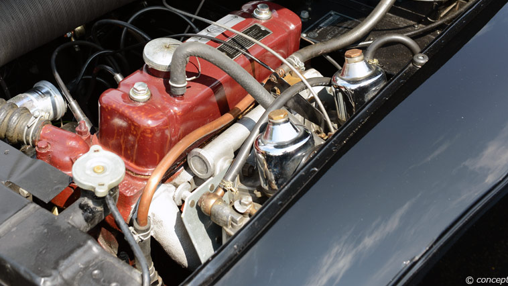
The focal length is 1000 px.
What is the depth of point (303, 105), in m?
1.715
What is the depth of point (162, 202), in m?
1.595
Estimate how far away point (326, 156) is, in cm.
144.6
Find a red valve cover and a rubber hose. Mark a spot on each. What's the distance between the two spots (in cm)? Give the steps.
Red valve cover: at (201, 93), depth ≈ 169.7 cm
Rubber hose: at (362, 25), depth ≈ 188.3 cm
Gap across the image ≈ 32.7 cm
Depth gap = 188.3 - 169.7 = 18.6 cm
Straight-line distance = sqrt(gap across the image^2 + depth gap^2) = sqrt(32.7^2 + 18.6^2) = 37.6 cm
